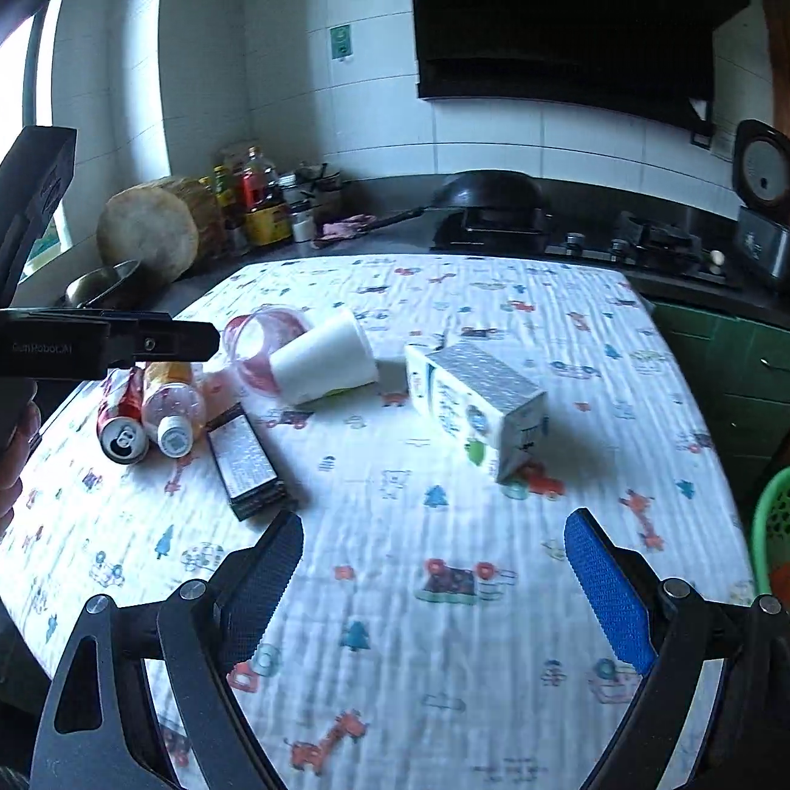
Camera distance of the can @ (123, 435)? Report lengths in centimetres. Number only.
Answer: 26.5
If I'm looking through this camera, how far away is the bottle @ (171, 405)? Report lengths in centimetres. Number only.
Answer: 26.4
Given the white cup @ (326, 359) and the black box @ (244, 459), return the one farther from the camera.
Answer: white cup
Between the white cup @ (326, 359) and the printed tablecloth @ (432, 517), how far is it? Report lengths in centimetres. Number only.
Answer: 16.1
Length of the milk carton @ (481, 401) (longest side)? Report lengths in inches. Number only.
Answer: 4.8
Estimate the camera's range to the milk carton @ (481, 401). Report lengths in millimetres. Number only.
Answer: 232
